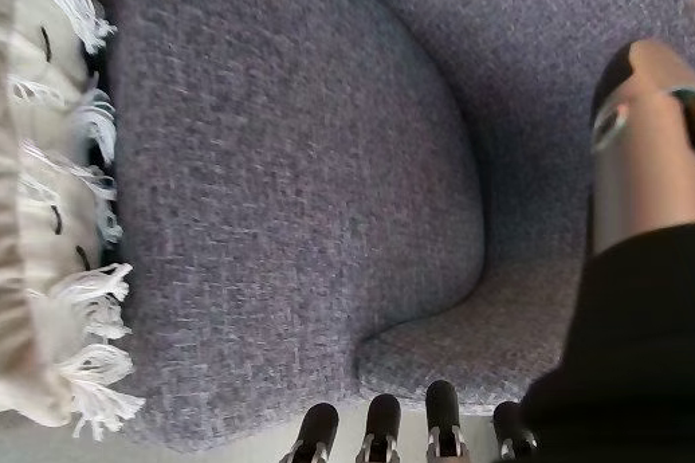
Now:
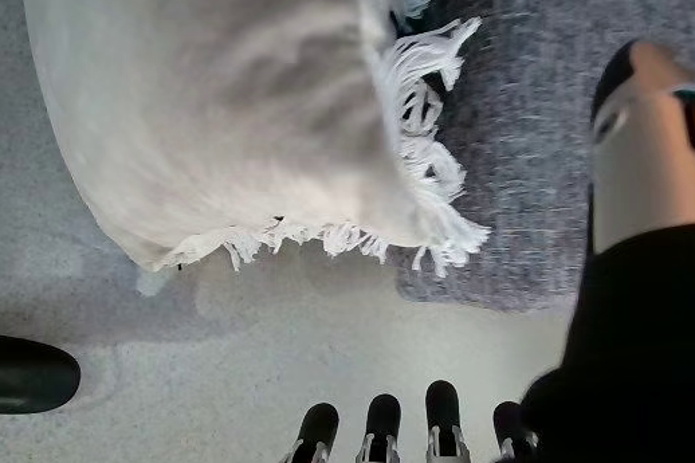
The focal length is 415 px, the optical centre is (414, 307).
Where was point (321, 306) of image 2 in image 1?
[80, 443]
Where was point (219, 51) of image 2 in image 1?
out of view
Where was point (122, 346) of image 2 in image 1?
out of view
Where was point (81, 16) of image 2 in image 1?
out of view
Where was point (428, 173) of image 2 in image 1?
[85, 366]
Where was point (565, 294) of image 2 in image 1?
[231, 435]
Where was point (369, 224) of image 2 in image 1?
[30, 406]
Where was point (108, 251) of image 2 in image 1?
out of view
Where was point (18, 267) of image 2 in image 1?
out of view
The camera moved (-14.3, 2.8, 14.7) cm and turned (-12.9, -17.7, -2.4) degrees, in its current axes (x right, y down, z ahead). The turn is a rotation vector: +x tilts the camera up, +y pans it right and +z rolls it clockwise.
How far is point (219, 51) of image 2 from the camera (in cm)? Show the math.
Same point in image 1: out of view, so can't triangulate
Depth ≈ 18.2 cm
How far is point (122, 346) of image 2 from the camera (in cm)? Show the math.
Same point in image 1: out of view, so can't triangulate
Depth ≈ 47.0 cm
